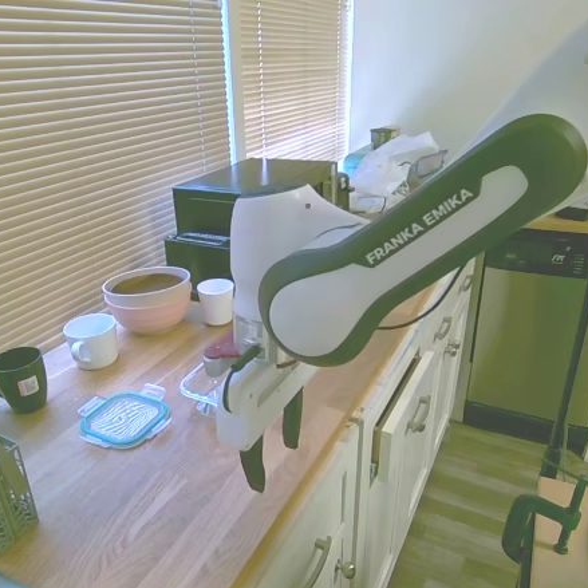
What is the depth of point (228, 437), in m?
0.55
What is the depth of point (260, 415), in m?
0.57
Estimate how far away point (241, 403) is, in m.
0.53
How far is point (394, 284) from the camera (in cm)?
38.9
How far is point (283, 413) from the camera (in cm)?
68.6
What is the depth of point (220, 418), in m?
0.55
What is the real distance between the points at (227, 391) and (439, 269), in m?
0.24
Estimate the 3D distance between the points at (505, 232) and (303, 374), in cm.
33.6
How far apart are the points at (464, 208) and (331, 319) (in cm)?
12.1
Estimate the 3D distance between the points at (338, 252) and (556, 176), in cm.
14.7
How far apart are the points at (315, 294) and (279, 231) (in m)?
0.12
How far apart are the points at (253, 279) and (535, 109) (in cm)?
27.2
